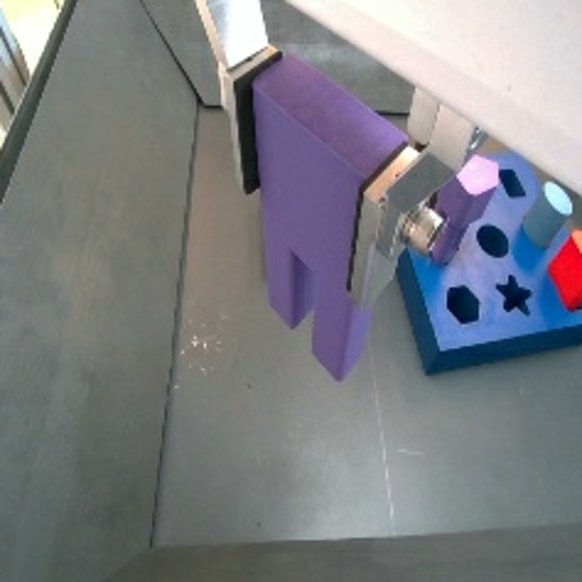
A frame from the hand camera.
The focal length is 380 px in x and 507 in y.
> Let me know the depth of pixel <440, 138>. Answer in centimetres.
about 9.1 centimeters
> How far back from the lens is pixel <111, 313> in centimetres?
about 42.2 centimeters
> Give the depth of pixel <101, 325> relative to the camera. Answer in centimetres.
about 40.9 centimeters
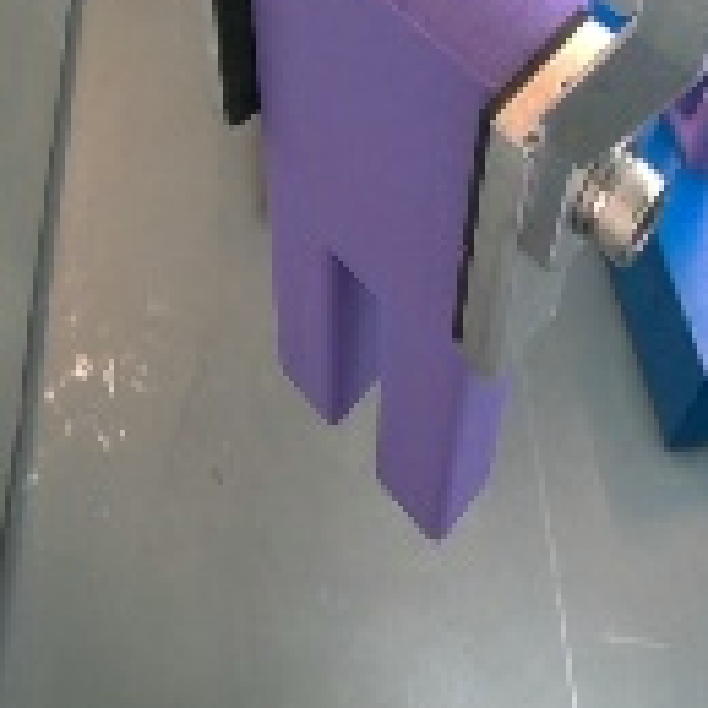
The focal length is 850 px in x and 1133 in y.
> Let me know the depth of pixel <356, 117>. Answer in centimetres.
about 13.5 centimeters
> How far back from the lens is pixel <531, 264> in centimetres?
about 12.0 centimeters
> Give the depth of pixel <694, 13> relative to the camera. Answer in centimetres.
about 9.1 centimeters
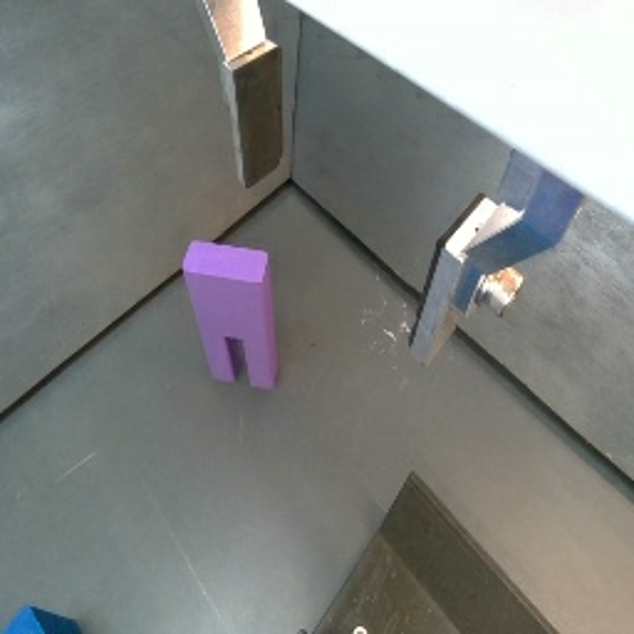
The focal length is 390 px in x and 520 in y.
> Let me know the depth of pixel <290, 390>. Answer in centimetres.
about 31.9 centimeters
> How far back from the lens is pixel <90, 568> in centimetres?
about 25.8 centimeters
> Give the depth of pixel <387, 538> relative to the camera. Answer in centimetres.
about 25.9 centimeters
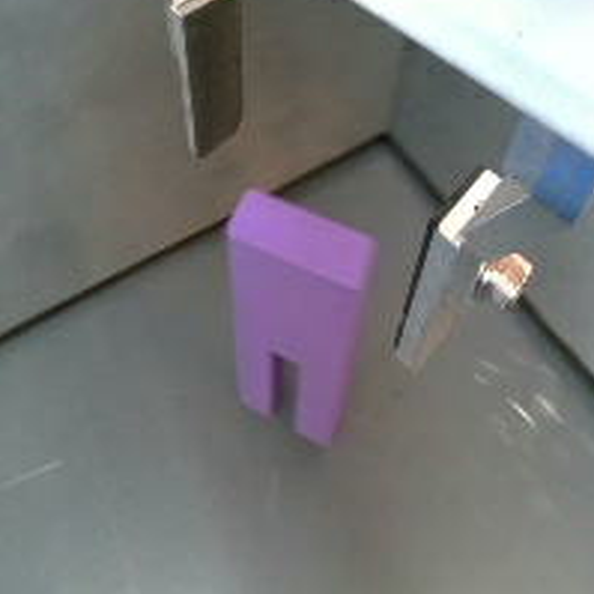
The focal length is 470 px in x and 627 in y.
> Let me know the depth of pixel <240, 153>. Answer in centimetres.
about 30.7 centimeters
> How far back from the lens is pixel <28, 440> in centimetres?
about 23.7 centimeters
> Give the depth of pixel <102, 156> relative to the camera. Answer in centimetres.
about 27.1 centimeters
